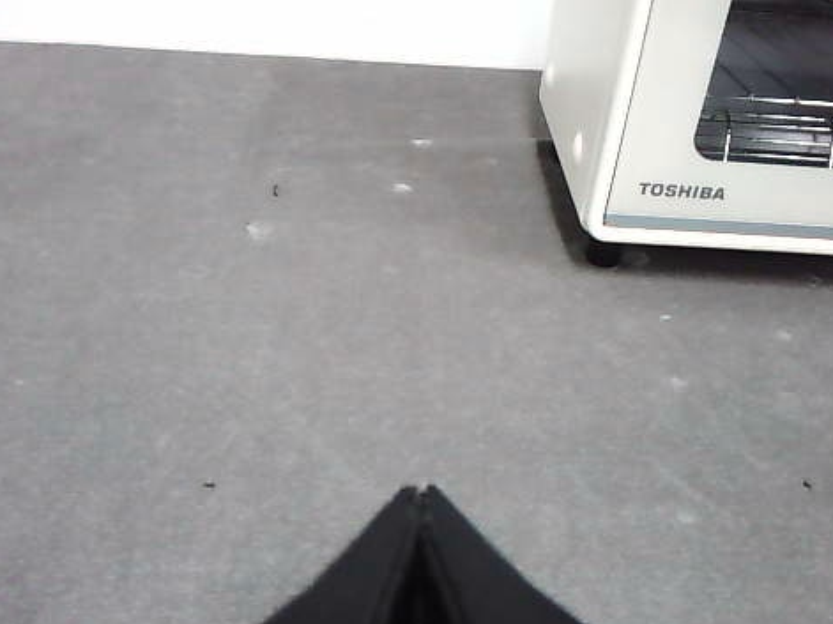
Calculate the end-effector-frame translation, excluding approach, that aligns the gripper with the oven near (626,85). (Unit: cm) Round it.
right: 9, up: 6
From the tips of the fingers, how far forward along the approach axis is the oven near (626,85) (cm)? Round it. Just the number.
26
